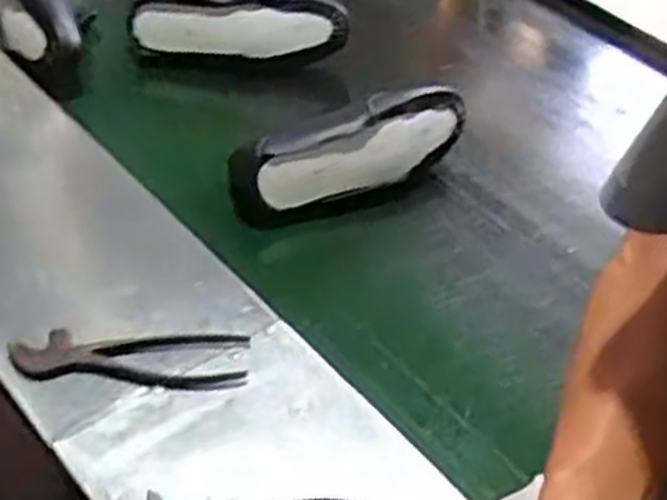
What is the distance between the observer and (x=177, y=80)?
4.004ft

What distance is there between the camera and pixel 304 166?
0.972 m

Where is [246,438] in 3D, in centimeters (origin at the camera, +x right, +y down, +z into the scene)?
(-7.0, 15.3, 74.7)

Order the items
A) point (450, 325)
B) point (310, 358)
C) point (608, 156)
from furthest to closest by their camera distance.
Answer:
point (608, 156) → point (450, 325) → point (310, 358)

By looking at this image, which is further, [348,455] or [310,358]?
[310,358]

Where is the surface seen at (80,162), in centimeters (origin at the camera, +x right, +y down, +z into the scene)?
(-29.8, -10.4, 112.6)

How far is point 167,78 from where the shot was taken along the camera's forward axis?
4.000ft

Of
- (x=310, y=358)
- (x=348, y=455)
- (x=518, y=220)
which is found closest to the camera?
(x=348, y=455)

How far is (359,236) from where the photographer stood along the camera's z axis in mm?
994

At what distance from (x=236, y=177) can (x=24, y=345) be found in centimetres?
30.0

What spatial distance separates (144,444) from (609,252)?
0.537 meters

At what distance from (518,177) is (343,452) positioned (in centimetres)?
51.0

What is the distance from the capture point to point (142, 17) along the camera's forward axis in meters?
1.194

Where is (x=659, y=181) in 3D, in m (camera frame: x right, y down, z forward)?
(0.137, -0.029, 0.373)

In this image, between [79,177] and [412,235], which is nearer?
[412,235]

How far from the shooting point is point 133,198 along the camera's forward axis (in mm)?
1086

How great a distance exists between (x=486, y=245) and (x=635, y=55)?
0.428m

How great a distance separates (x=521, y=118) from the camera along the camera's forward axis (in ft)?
4.258

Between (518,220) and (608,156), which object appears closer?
(518,220)

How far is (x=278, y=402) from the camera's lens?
773mm

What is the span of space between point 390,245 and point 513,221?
0.150m

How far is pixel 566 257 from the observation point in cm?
97.7

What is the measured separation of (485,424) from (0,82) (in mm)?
729
